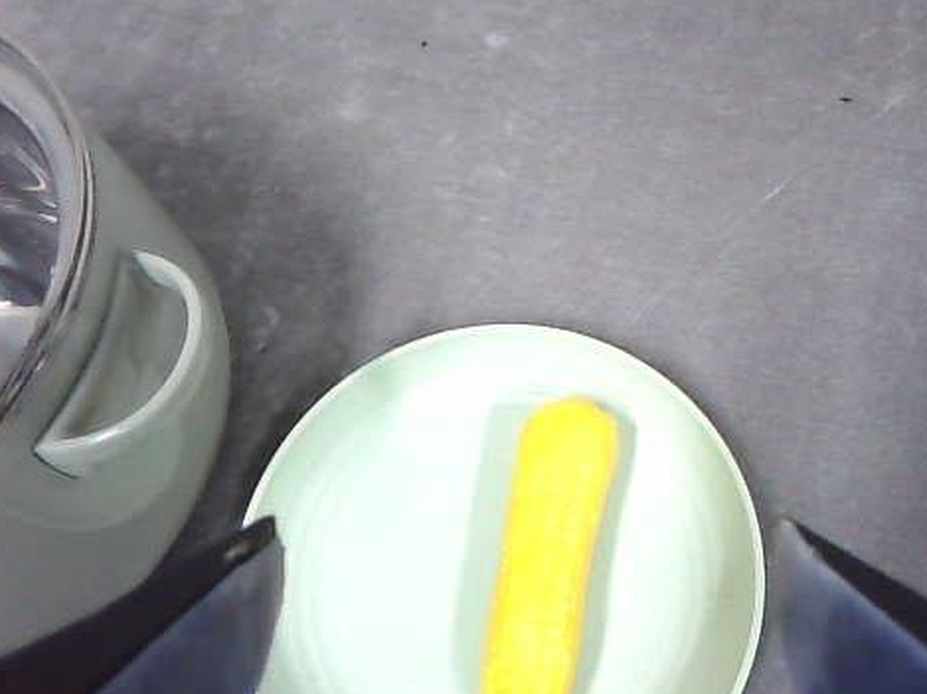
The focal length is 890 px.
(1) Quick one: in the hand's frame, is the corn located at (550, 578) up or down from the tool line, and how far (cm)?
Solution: 11.3 down
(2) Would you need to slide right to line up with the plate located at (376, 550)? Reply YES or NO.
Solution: NO
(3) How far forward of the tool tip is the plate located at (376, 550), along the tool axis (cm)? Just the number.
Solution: 19.6
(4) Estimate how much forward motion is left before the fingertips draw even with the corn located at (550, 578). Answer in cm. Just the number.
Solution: 15.3
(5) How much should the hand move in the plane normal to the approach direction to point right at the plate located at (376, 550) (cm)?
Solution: 6.1 left; 12.9 down
